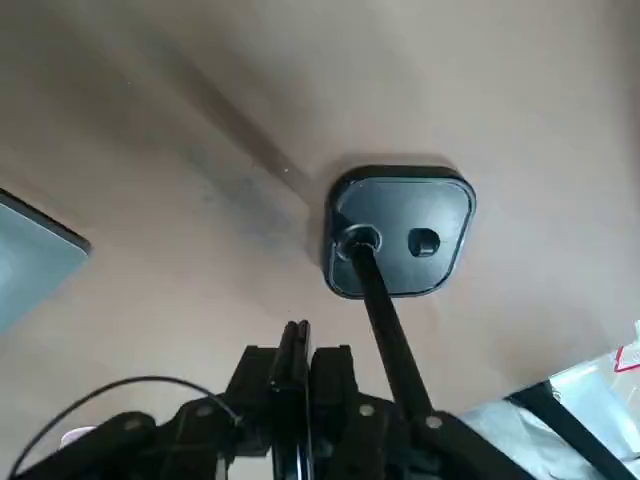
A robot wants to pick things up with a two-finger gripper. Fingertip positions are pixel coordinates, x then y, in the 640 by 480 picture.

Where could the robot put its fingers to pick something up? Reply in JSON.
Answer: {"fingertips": [[365, 388], [448, 345]]}

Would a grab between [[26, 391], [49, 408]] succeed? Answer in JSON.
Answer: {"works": false, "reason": "misses"}

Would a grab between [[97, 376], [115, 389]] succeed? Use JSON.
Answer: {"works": true}

